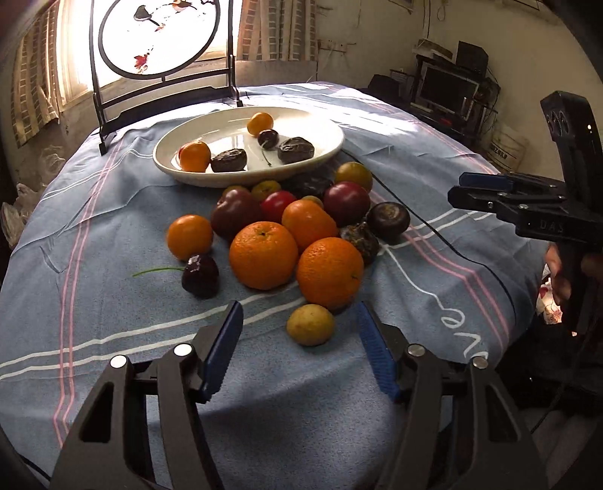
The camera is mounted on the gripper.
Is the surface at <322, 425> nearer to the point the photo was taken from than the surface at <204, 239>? Yep.
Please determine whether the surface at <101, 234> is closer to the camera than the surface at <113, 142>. Yep.
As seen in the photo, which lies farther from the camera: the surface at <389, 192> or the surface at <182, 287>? The surface at <389, 192>.
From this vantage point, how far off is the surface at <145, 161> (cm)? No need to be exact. 28 centimetres.
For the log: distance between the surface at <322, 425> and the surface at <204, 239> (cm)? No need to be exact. 14 centimetres.
